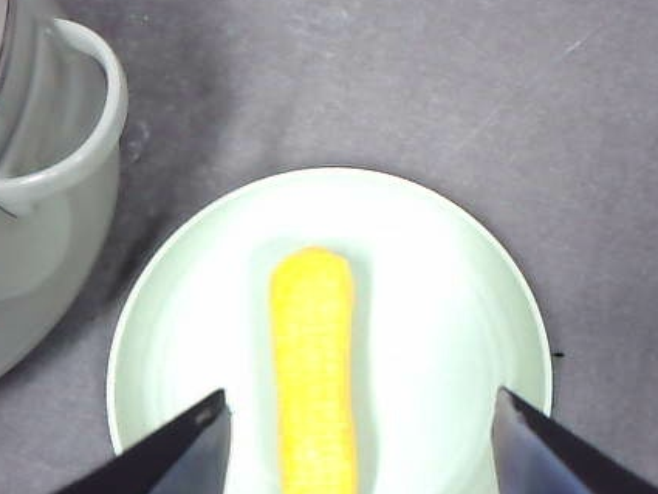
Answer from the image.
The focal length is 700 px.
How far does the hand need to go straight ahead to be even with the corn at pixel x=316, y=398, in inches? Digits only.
5.7

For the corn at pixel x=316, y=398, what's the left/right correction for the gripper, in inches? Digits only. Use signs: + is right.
-0.8

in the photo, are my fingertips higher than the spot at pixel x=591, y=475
yes

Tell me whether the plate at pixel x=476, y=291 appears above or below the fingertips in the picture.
above

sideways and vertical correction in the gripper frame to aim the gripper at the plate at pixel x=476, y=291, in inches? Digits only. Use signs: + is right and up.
(+2.2, -2.4)

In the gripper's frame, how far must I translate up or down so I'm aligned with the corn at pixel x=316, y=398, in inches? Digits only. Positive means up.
-3.4

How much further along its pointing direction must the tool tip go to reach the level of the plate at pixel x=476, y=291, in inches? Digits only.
8.0

